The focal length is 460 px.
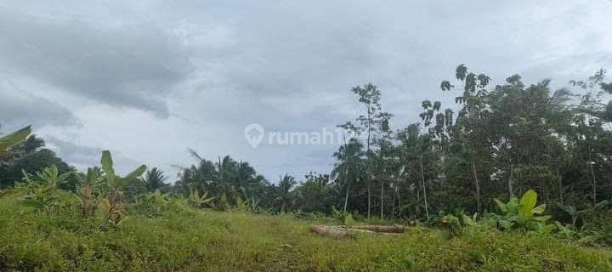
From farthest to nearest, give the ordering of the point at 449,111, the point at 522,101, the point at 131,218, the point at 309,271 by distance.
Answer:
the point at 449,111 > the point at 522,101 > the point at 131,218 > the point at 309,271

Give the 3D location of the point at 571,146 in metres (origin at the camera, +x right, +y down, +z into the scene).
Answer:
(14.79, 0.59, 25.33)

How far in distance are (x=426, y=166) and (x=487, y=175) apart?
739 cm

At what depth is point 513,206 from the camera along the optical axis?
8312 mm

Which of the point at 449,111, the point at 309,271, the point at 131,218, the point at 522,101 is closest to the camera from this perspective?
the point at 309,271

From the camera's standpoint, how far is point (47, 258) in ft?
19.4

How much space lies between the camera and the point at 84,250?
21.6ft

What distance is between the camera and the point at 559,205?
69.9ft

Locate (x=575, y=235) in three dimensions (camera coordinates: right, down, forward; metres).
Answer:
(7.44, 2.74, 12.58)

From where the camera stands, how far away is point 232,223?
11.3 meters

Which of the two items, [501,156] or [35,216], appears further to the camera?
[501,156]

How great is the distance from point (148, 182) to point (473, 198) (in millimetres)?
24149

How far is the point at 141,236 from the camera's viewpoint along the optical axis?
7680mm

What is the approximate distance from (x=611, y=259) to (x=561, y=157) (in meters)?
20.8

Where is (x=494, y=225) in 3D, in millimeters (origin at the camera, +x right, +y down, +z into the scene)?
(3231, 1539, 7809)

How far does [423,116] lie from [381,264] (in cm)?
2981

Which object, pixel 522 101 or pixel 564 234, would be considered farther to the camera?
pixel 522 101

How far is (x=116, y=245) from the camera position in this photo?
7.11 metres

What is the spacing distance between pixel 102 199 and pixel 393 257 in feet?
18.2

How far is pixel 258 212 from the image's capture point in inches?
765

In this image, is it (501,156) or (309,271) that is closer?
(309,271)

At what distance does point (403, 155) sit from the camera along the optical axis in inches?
1378

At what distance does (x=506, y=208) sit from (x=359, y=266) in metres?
3.43
